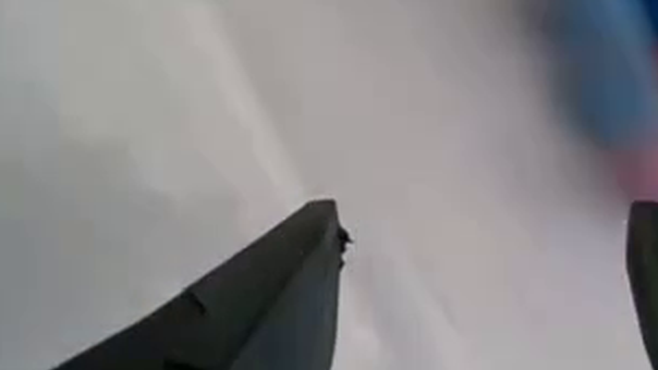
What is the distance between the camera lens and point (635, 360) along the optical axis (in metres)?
0.283

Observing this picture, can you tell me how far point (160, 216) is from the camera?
0.223m

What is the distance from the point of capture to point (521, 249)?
264mm

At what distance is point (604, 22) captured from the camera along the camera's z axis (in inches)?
10.28

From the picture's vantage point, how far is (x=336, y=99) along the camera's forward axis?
0.783ft

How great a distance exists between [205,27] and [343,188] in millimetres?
69

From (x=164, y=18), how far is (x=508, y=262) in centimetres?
14.8

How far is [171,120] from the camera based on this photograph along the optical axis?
22.3 centimetres

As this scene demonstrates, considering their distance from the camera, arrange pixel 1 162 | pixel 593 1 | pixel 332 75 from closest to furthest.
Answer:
pixel 1 162, pixel 332 75, pixel 593 1

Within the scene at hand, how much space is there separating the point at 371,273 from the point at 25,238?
10.7cm

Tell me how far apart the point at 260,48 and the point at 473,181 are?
9.0cm

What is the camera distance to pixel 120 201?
0.219 metres

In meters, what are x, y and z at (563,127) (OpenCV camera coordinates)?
(0.092, -0.022, 0.268)

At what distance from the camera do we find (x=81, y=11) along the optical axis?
0.213 metres

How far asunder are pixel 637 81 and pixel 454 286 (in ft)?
0.343

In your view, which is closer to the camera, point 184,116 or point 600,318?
point 184,116

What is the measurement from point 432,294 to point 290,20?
107 mm

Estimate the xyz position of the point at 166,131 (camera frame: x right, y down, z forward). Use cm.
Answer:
(-4.9, -1.7, 22.2)

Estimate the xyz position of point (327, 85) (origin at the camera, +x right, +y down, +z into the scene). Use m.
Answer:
(0.000, -0.033, 0.238)

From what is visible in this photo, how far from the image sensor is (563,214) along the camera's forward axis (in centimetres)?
27.0

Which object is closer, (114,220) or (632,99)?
(114,220)

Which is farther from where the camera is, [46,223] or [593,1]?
[593,1]

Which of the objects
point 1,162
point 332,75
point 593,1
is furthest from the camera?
point 593,1
